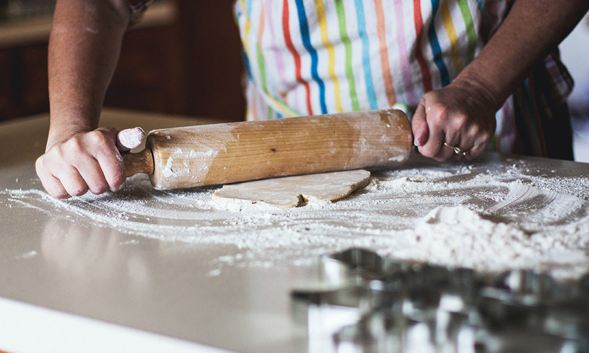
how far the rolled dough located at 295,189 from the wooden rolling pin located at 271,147 Best guess: 2.1 inches.
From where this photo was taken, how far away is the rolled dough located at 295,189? That's 31.7 inches.
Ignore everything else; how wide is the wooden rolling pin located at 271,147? Probably around 2.1 inches.
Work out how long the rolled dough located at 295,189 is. I'd put the rolled dough located at 295,189 at 6.0 inches.
